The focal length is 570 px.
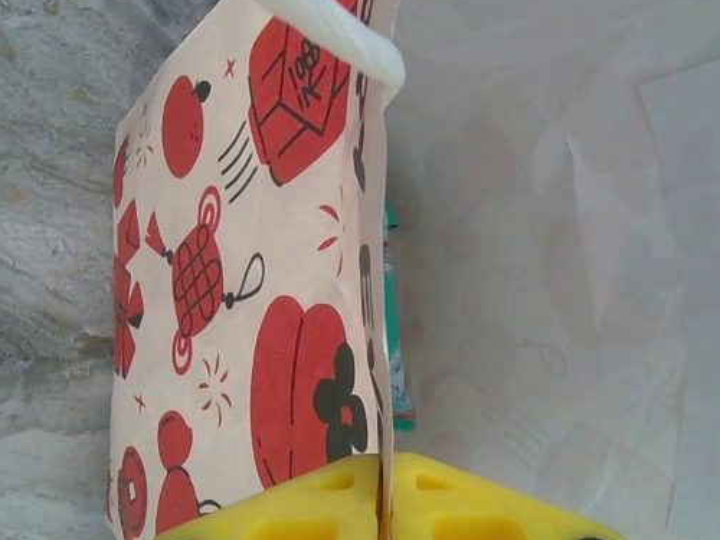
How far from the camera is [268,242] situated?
0.136 metres

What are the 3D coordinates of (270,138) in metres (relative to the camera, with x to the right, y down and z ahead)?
(-0.022, -0.032, 0.140)

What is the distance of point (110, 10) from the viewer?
0.305 meters

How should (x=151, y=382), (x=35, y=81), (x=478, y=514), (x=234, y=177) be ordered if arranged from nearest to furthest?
(x=478, y=514) → (x=234, y=177) → (x=151, y=382) → (x=35, y=81)

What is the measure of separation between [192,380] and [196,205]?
0.054 m

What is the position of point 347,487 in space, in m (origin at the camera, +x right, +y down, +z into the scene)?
(-0.002, 0.030, 0.078)

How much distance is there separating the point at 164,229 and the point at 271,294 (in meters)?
0.085

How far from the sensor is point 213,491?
15.7 cm

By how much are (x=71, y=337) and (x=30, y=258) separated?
4.3 cm

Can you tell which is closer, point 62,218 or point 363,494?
point 363,494

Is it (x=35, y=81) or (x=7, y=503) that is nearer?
(x=7, y=503)

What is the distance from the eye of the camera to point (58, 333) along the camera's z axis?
0.923 ft

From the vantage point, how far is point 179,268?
0.605 ft

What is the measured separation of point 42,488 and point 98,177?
0.512 feet

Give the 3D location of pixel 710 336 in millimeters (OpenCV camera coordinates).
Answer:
(128, 24, 202)

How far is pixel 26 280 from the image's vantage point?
276mm

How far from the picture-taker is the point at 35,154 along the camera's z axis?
0.283m

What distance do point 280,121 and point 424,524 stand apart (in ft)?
0.325

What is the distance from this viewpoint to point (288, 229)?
0.129 meters

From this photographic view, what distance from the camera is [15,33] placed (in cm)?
28.2

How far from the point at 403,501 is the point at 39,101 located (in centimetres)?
29.4

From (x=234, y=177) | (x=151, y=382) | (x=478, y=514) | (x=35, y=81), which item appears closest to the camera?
(x=478, y=514)
